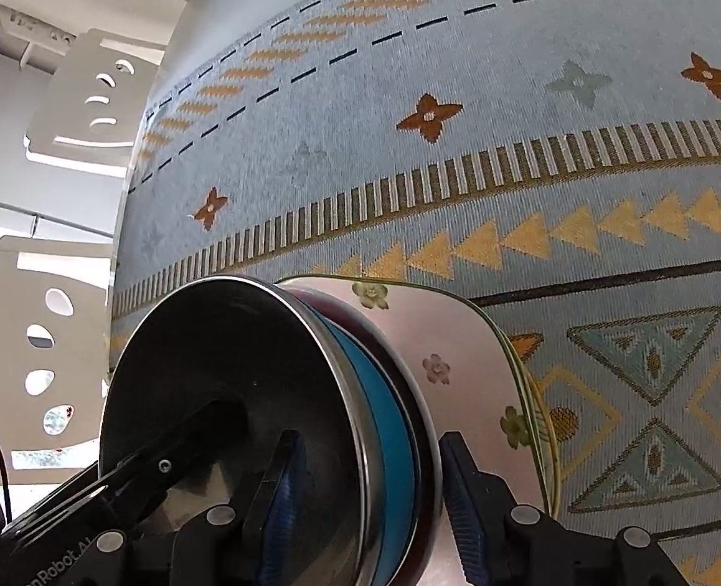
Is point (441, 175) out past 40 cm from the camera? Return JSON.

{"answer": false}

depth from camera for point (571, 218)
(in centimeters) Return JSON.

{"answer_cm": 17.2}

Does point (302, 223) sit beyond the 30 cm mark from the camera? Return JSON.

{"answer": false}

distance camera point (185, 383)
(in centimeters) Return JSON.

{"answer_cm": 13.8}

